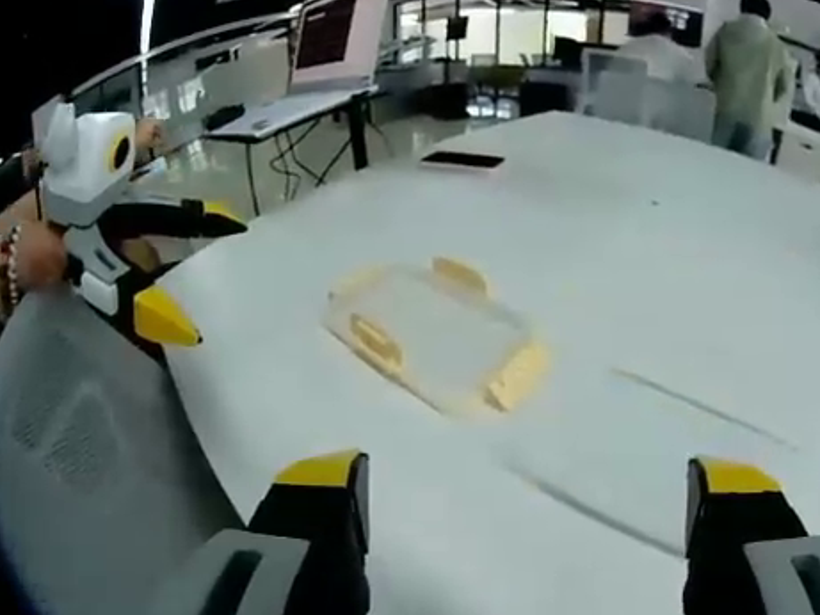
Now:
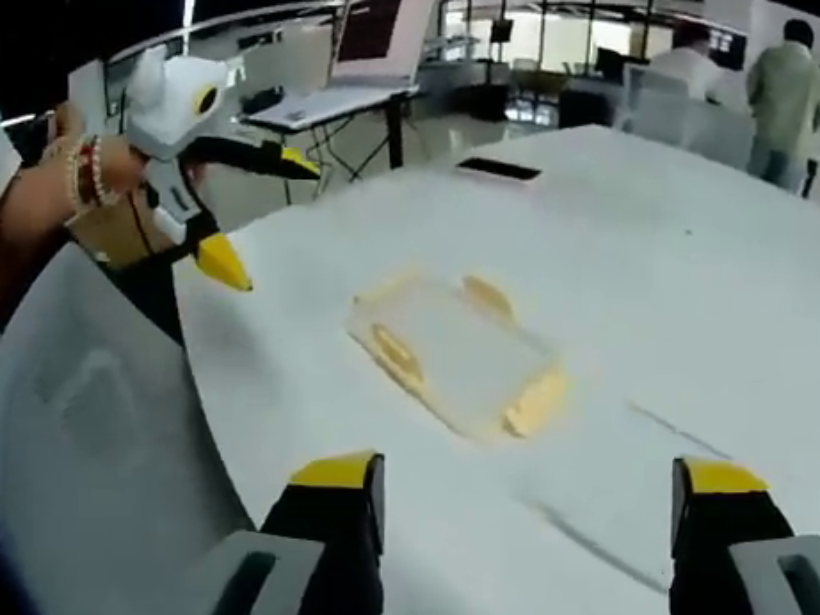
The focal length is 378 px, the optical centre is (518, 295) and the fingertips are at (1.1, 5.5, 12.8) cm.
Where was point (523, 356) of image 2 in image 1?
[499, 332]
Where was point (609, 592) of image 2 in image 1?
[608, 555]
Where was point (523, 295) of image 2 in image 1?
[496, 275]
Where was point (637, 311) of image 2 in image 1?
[611, 281]
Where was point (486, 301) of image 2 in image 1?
[460, 282]
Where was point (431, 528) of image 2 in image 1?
[417, 509]
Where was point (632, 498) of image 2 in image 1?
[623, 459]
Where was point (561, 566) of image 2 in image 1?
[556, 533]
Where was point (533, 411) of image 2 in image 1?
[514, 384]
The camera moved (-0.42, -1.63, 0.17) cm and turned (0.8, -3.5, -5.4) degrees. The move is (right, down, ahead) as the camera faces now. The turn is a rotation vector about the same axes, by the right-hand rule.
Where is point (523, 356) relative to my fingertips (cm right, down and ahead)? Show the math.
Same point in image 1: (499, 332)
Lens distortion: small
Corrected for the turn = (499, 332) rotated by (-0.8, 3.5, 5.4) degrees = (518, 336)
Shift in y = 336 - 356 = -20 px
Pixels from centre = 336 - 295 = 41 px
Depth = (focal length * move down - pixels from centre * move ahead) / shift = (378 * (-1.63) - 41 * 0.17) / (-20) = (-616.14 - 6.97) / (-20) = -623.11 / (-20) = 31.2 cm
Right of the camera = (x - centre x) * depth / focal length = (523 - 518) * 31.2 / 378 = 0.4 cm
Down from the camera = (y - centre y) * depth / focal length = (356 - 295) * 31.2 / 378 = 5.0 cm
From the fingertips = (right, down, depth) - fingertips = (0.4, 5.0, 31.2) - (1.1, 5.5, 12.8) = (-0.7, -0.5, 18.4) cm
Between the fingers? no
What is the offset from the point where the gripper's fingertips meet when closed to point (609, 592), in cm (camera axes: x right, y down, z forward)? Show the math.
Same point in image 1: (608, 555)
Lens distortion: too large to triangulate
Depth ~ 15.5 cm
Right of the camera ~ 5.0 cm
Down from the camera ~ 16.4 cm
From the fingertips = (right, down, depth) - fingertips = (5.0, 16.4, 15.5) - (1.1, 5.5, 12.8) = (3.9, 10.9, 2.7) cm
Between the fingers? no
